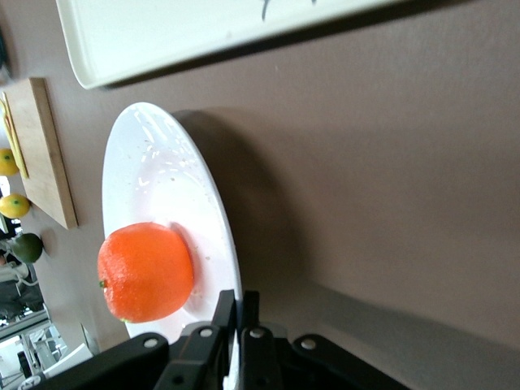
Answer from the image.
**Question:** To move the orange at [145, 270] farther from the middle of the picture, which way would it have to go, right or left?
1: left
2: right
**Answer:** 1

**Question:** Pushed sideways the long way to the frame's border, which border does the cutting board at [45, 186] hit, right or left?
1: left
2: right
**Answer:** 2

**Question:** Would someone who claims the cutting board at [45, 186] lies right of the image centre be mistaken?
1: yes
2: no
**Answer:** 1

